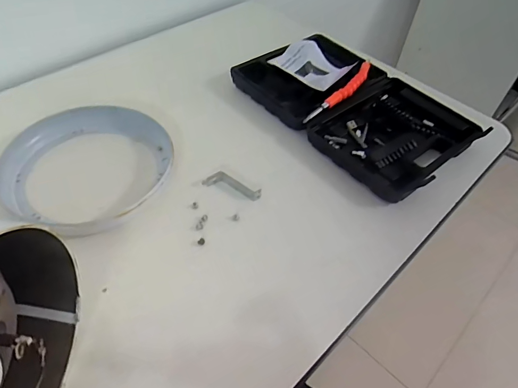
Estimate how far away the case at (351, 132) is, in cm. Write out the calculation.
Edges: (231, 68), (434, 179)
Actual size ≈ 35.4 cm
Apparent size = sqrt((434 - 231)^2 + (179 - 68)^2) = 231 px
Focal length ≈ 400 px
Distance = focal length * actual size / apparent size = 400 * 35.4 / 231 = 61.3 cm
